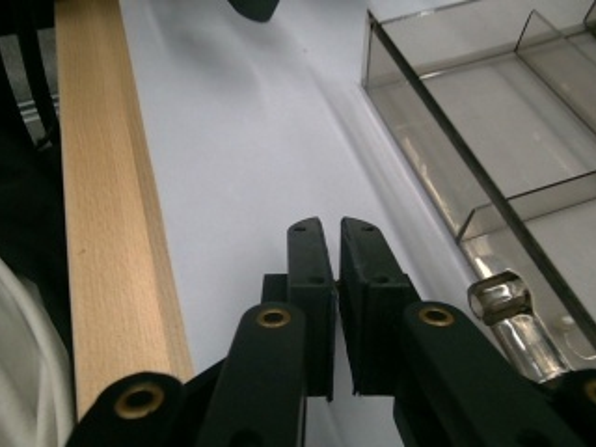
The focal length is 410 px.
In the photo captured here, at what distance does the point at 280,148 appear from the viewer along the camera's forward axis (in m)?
0.146

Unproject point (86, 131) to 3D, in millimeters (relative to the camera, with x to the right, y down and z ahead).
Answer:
(-96, -42, 182)

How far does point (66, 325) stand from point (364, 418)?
13.5cm

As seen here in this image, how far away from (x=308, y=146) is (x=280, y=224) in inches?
1.35

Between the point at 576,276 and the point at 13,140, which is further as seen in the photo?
the point at 13,140

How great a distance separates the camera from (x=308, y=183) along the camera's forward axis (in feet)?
0.451

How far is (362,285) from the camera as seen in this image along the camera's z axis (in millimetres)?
69

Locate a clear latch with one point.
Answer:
(503,298)

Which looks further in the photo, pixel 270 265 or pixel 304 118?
pixel 304 118

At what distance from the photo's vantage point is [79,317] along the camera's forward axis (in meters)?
0.136

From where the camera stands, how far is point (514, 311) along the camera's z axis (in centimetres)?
9.3

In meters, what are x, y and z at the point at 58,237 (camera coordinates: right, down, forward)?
(-0.113, 0.007, 0.189)

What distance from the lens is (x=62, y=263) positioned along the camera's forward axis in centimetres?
18.6

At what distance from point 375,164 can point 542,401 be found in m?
0.103

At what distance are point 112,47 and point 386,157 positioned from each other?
163 mm

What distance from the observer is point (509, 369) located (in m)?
0.051

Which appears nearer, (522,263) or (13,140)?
(522,263)

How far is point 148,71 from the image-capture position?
172 millimetres
